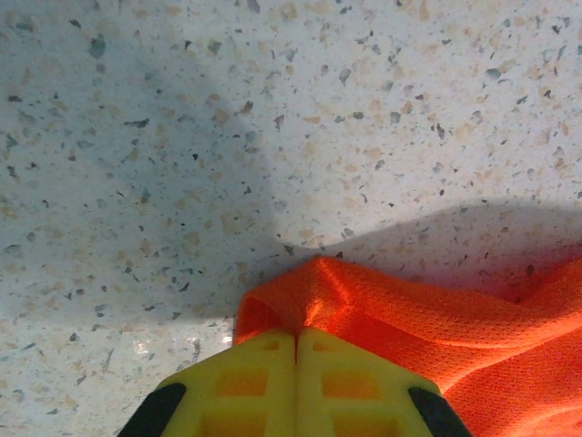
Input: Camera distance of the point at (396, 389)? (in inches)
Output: 2.4 in
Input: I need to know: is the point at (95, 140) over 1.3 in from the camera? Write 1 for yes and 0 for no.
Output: 1
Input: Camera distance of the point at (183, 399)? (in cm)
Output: 5.9 cm
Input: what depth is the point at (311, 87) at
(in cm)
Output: 8.3 cm
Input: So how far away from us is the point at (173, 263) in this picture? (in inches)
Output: 3.6 in
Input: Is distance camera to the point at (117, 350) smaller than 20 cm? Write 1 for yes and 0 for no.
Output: 1
